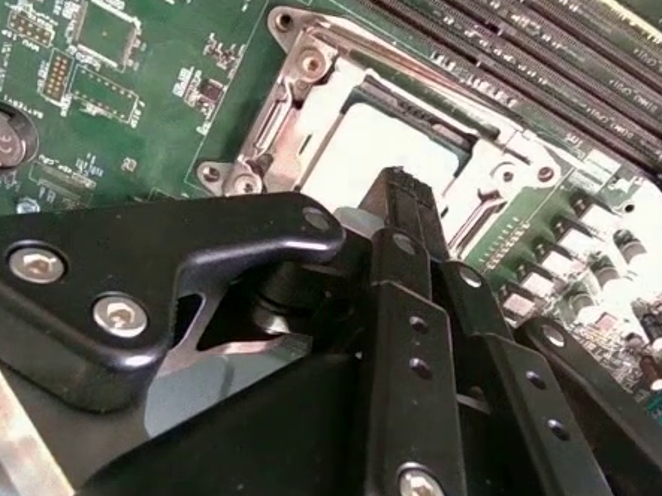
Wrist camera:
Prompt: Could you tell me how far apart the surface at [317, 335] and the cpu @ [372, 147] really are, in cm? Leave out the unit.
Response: 8.3

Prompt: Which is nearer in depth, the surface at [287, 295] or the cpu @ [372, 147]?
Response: surface at [287, 295]

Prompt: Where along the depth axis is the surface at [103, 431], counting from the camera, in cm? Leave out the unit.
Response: 7.0

